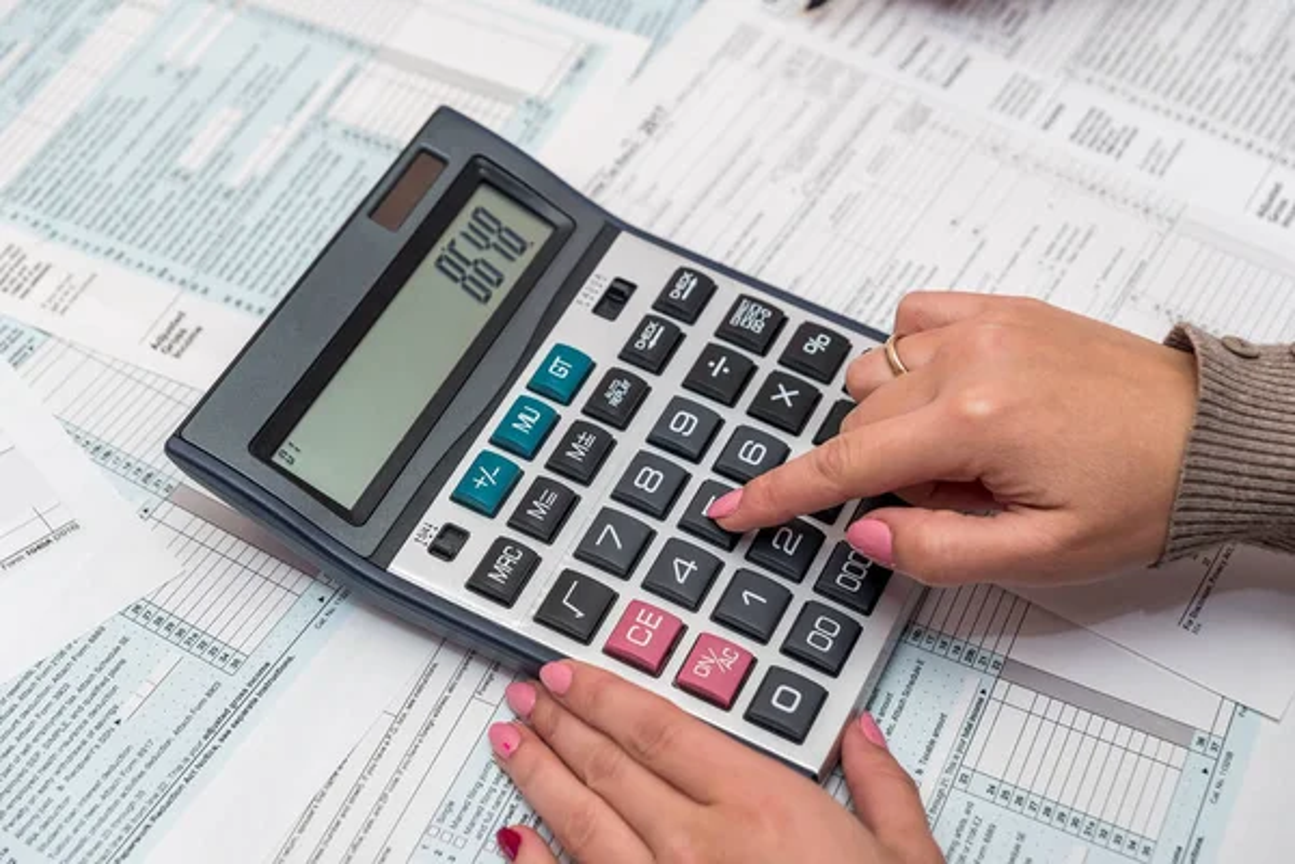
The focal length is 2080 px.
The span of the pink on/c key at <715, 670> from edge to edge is two centimetres.
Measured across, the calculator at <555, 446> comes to thirteen centimetres.
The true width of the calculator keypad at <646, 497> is fourteen centimetres.
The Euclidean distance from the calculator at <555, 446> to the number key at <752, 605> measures eight centimetres.
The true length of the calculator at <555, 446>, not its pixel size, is twenty centimetres.
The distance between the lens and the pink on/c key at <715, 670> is fifty-eight centimetres.
